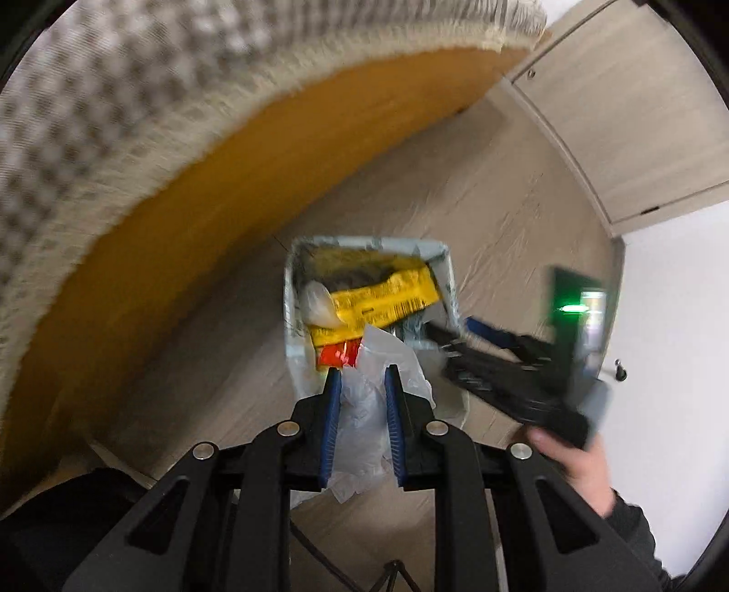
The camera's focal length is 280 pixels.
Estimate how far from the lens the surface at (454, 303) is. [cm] Depth: 33.7 centimetres.
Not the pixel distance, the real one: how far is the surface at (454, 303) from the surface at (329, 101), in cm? About 26.5 centimetres.
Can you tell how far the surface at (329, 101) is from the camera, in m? Roughly 0.174 metres.
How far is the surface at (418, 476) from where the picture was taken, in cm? It's 6.3 centimetres away.
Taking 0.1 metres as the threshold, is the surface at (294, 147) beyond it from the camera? yes
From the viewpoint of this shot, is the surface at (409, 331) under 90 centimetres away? yes
